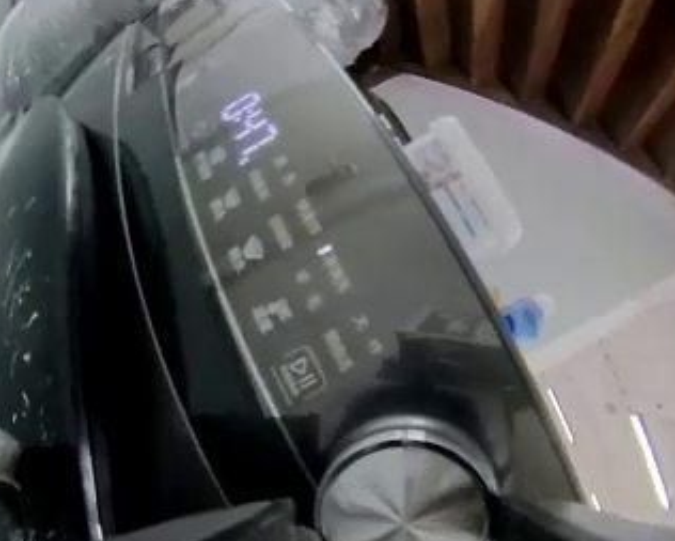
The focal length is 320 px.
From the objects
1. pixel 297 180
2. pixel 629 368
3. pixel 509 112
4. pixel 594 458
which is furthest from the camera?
pixel 594 458

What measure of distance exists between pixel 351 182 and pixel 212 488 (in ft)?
0.461

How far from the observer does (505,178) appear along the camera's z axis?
1539 millimetres

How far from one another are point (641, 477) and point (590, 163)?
3.828m

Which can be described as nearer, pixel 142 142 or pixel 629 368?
pixel 142 142

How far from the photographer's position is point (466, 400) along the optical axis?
102 millimetres

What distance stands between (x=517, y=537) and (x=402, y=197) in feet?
0.400

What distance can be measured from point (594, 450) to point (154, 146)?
4.860 m

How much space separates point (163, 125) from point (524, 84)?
5.800 feet

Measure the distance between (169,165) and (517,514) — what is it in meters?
0.208

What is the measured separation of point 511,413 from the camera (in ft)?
0.317

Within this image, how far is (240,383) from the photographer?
12.4 centimetres

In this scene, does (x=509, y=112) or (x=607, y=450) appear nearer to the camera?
(x=509, y=112)

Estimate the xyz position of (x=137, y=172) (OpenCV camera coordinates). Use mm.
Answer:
(-112, -58, 175)

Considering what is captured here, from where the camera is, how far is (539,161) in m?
1.496

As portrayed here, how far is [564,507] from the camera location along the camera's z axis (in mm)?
51

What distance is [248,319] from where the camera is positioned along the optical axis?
129mm

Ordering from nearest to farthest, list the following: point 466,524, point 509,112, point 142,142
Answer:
1. point 466,524
2. point 142,142
3. point 509,112

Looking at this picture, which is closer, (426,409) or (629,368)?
(426,409)

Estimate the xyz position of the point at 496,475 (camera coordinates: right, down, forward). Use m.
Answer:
(0.056, 0.073, 0.091)

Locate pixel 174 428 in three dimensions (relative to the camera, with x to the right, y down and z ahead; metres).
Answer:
(-0.075, 0.066, 0.127)

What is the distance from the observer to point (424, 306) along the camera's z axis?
0.114 metres

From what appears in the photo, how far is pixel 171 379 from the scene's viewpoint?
13.3 cm
